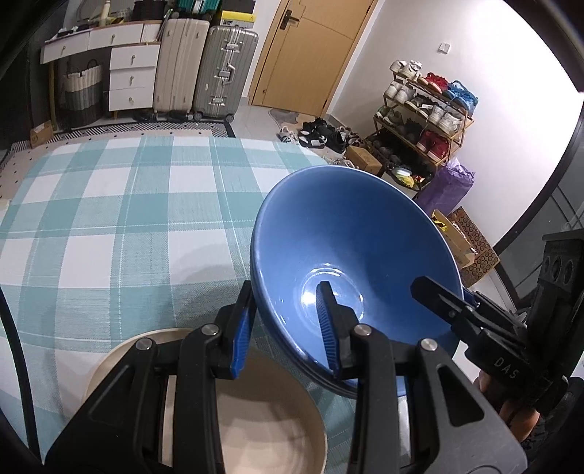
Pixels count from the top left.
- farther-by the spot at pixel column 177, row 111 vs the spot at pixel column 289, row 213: 1299 mm
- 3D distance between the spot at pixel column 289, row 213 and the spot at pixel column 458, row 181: 1616 mm
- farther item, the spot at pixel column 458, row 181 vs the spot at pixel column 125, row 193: The spot at pixel column 458, row 181
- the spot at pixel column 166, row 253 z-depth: 263 mm
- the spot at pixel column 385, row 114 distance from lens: 1711 mm
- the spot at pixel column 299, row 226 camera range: 175 mm
